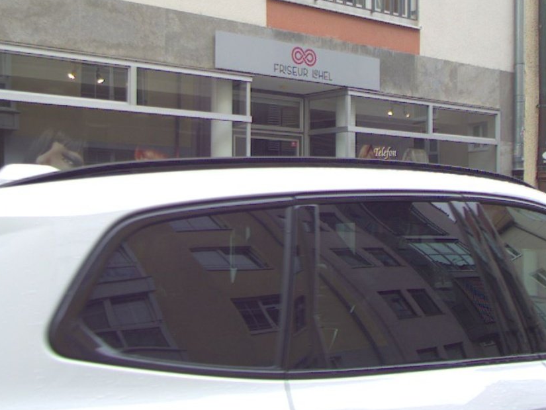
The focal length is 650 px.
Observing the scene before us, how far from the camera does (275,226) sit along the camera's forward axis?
4.85 ft

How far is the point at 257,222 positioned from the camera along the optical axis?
1.48m

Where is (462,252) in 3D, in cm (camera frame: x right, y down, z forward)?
(49, 12, 172)

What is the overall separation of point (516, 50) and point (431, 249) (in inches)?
313

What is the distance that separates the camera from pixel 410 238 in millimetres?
1751

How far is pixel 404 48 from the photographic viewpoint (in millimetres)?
7906

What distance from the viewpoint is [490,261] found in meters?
1.85

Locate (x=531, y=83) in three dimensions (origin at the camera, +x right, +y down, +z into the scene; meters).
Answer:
(3.56, -1.61, 9.36)

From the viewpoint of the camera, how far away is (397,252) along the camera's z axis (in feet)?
5.66

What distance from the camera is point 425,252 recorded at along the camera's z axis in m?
1.77

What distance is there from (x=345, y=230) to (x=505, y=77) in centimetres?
814

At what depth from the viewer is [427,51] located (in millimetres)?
8124

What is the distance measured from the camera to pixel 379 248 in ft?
5.44

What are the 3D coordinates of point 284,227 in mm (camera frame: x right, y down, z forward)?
(33, 50, 1486)
